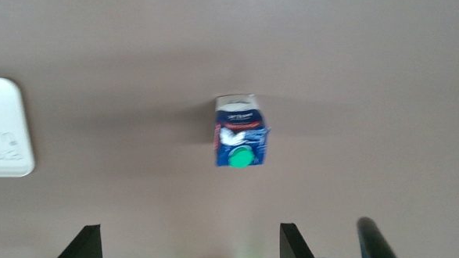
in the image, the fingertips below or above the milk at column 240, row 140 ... below
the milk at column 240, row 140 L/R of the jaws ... right
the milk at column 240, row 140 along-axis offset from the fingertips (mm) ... 269
